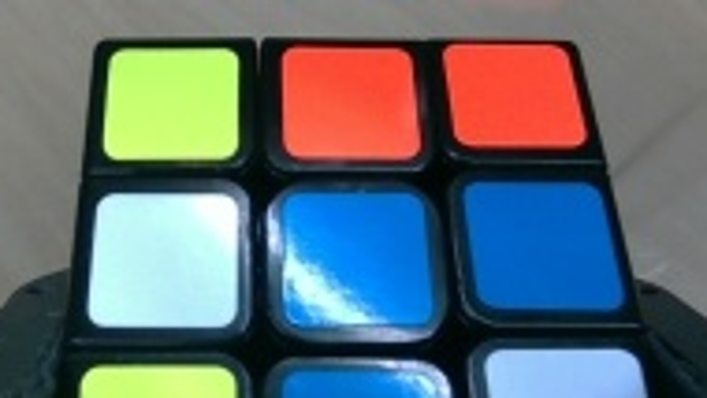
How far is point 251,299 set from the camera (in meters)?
0.080

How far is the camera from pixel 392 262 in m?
0.084

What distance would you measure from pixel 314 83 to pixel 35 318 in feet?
0.131

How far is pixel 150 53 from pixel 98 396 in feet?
0.131

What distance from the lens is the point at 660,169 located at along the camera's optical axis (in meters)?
0.194

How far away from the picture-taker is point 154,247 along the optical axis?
81mm

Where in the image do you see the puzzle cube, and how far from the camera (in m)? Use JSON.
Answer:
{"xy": [362, 288], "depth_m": 0.082}

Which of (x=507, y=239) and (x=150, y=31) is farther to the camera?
(x=150, y=31)

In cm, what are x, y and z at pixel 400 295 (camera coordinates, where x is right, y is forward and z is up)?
(0.4, 8.2, -1.0)

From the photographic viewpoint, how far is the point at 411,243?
85 mm

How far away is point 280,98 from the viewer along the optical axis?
91 millimetres

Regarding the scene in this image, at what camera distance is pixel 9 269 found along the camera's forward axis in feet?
0.566

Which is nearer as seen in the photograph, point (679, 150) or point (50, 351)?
point (50, 351)

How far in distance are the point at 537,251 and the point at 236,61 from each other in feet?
0.128

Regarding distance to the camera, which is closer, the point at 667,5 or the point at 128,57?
the point at 128,57

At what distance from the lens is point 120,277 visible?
0.079 metres

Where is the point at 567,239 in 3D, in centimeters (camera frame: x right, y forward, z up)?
(2.2, 8.6, -0.4)

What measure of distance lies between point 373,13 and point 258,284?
133mm
